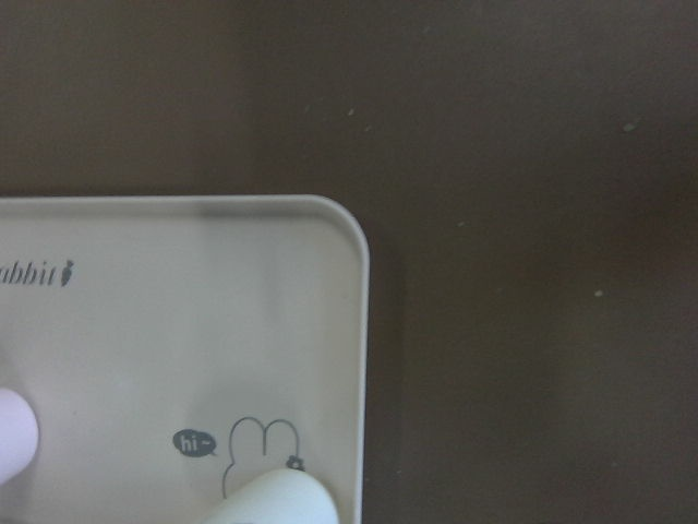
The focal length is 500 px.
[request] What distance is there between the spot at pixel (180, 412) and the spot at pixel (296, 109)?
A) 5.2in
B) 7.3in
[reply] B)
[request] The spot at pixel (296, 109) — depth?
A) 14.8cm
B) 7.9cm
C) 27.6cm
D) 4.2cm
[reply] C)
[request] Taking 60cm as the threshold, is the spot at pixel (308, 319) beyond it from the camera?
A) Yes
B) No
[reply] B)
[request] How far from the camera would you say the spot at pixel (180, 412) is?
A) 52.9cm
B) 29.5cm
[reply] B)
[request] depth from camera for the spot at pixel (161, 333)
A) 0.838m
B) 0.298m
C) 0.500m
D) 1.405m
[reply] B)
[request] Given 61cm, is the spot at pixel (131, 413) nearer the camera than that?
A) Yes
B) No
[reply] A)
